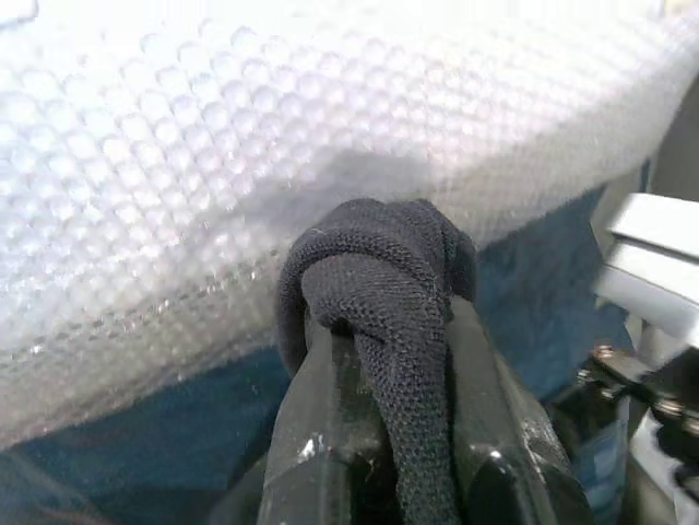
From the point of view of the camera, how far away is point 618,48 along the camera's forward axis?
214mm

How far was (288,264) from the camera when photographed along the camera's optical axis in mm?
91

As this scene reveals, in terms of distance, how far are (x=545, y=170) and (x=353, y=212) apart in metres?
0.20

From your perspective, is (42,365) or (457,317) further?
(42,365)

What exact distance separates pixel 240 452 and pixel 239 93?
232 millimetres

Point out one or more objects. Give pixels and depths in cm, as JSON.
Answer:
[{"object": "black knit garment", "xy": [371, 273], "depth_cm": 7.1}]

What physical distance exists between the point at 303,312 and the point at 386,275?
3.0cm

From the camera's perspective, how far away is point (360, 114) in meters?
0.17

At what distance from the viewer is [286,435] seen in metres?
0.06

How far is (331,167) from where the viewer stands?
0.18 meters

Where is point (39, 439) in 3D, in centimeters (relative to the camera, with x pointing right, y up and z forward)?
(-16.2, -9.2, 22.7)

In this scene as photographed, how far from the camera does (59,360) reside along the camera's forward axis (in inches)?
7.54

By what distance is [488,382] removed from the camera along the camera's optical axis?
2.53 inches

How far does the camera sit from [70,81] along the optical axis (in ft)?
0.43

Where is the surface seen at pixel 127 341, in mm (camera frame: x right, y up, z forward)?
(-102, -36, 198)

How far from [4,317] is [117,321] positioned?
0.04m

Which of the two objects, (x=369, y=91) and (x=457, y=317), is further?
(x=369, y=91)

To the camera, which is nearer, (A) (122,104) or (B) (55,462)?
(A) (122,104)
